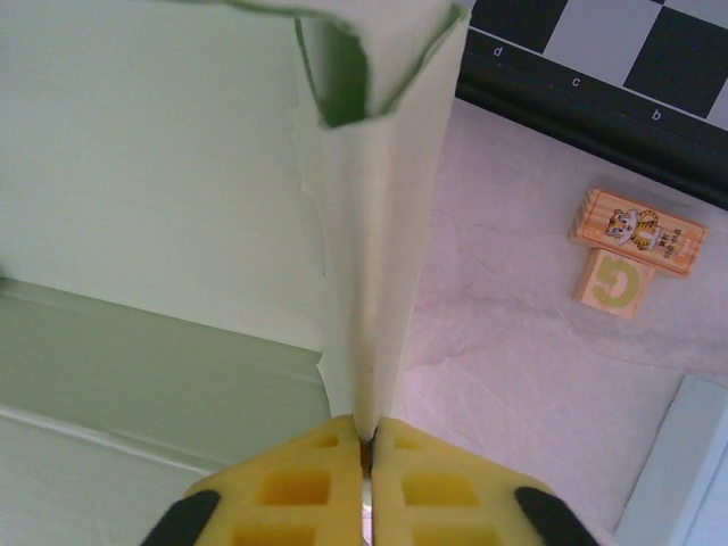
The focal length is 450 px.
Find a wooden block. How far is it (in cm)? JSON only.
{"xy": [661, 239], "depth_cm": 23.0}
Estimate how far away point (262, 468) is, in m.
0.07
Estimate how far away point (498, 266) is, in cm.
25.5
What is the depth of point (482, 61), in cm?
21.5
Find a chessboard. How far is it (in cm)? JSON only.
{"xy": [620, 79], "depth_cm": 20.7}
